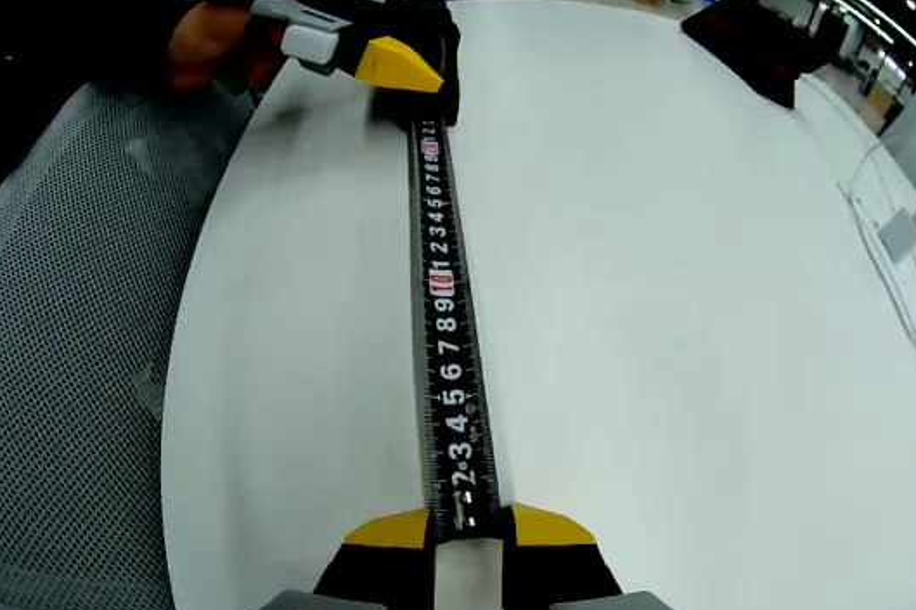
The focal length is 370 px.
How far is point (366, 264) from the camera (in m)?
0.176
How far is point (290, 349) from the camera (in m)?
0.158
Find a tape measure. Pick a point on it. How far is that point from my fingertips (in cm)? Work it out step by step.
Where the fingertips would meet: at (479, 493), depth ≈ 12.5 cm
Tape measure: at (463, 496), depth ≈ 10.7 cm
Ahead = object depth - fingertip depth = 10.7 - 12.5 = -1.8 cm
Right of the fingertips ≈ -0.6 cm
Down from the fingertips ≈ -0.8 cm
Straight-line distance = √(ahead² + right² + down²) = √((-1.8)² + (-0.6)² + (-0.8)²) = 2.1 cm
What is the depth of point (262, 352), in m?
0.158
